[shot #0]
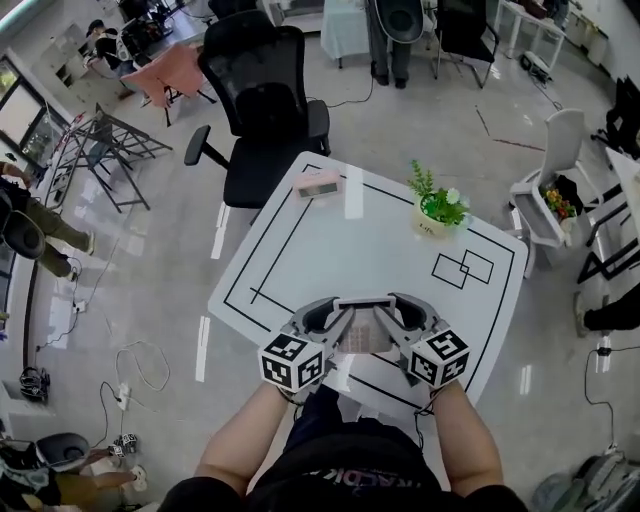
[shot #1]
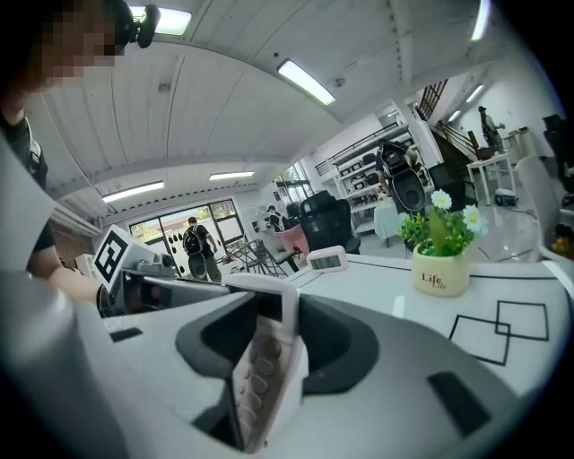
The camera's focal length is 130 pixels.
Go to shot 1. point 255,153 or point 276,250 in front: Point 255,153.
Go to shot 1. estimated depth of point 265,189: 4.67 meters.
